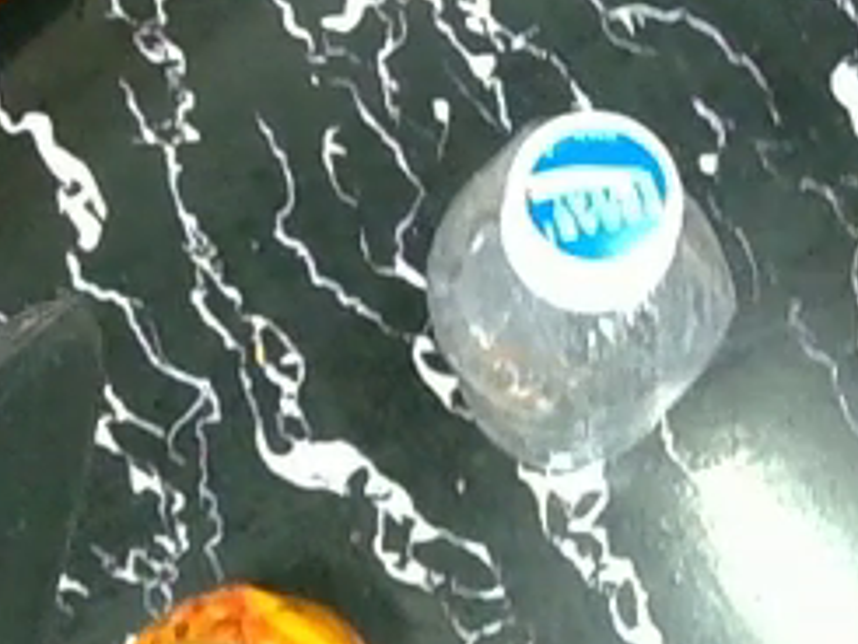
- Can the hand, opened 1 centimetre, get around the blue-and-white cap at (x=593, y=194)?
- no
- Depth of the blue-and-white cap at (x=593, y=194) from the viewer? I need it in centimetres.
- 23 centimetres
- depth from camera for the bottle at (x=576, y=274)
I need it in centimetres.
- 24 centimetres
